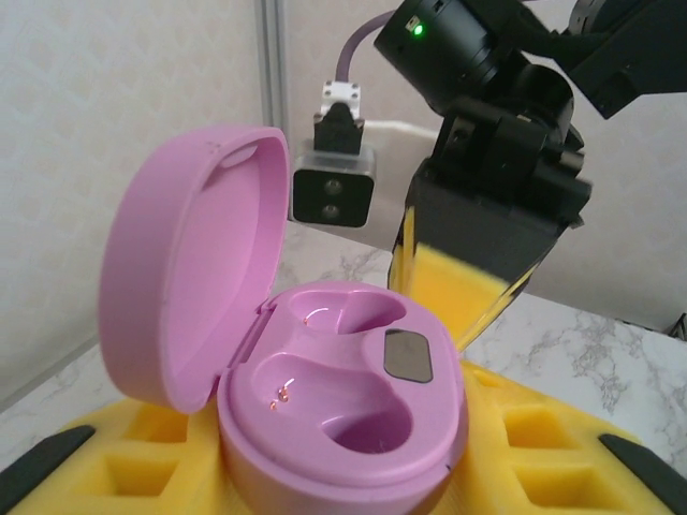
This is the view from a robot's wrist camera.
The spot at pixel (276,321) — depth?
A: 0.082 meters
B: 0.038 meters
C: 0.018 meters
A
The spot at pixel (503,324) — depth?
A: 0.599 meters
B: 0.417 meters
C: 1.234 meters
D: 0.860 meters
A
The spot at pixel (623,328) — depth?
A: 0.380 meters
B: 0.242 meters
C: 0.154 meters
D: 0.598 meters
D
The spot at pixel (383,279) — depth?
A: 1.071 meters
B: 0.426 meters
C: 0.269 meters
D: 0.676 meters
D
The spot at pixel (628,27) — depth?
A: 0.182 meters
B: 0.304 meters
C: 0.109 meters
A
